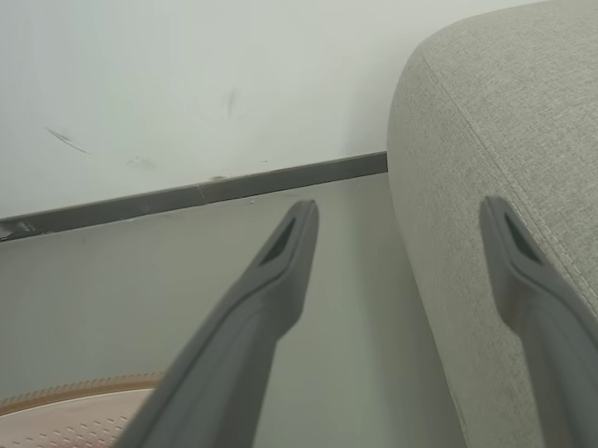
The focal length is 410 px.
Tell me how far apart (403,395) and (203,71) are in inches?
21.26

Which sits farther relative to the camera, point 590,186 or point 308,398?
point 308,398

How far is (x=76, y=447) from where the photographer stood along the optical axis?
0.445m

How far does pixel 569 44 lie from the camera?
0.870 ft

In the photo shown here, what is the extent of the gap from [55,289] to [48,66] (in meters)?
0.343

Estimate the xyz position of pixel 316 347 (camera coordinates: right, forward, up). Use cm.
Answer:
(2.5, 56.2, -16.8)

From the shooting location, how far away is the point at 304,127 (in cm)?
71.6

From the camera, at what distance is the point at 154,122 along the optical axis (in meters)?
0.706

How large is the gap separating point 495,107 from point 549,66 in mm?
49

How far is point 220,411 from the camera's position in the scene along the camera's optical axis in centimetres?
6.5

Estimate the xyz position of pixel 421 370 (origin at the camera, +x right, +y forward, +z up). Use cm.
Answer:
(15.6, 50.3, -18.9)

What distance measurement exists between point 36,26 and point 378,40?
46.4 centimetres

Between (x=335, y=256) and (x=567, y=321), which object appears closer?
(x=567, y=321)

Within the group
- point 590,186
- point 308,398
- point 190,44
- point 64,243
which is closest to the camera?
point 590,186

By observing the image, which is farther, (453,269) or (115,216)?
(115,216)

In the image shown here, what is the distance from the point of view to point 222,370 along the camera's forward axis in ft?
0.227

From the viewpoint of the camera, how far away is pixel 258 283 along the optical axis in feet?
0.275

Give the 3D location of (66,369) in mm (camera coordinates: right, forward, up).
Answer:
(-315, 619, -200)

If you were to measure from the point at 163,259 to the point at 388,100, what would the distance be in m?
0.464

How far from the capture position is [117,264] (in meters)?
0.747

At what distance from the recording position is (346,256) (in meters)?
0.665

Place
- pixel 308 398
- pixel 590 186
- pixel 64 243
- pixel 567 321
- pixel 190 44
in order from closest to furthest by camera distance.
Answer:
pixel 567 321 → pixel 590 186 → pixel 308 398 → pixel 190 44 → pixel 64 243

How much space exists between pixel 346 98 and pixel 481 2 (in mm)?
248
